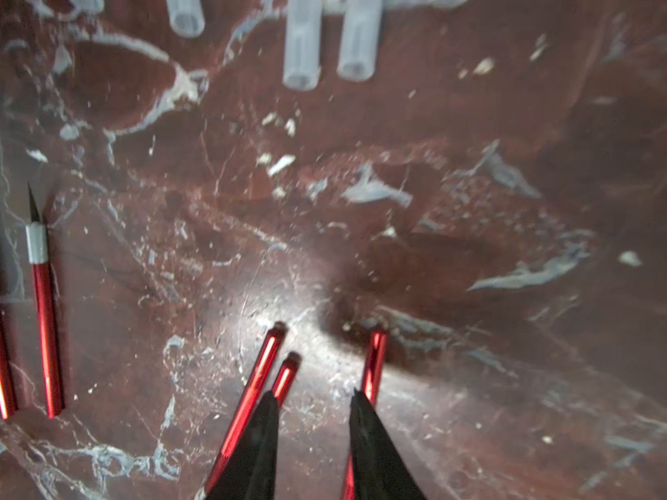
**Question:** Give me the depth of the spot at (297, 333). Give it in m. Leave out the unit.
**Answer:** 0.13

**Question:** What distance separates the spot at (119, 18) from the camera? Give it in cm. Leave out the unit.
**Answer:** 12

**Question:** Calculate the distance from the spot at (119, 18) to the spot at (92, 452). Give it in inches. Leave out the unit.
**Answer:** 9

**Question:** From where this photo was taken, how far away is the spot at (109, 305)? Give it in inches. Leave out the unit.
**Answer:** 6

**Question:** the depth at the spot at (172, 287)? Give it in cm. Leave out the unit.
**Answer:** 14

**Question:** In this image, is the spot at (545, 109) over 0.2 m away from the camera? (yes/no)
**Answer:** no

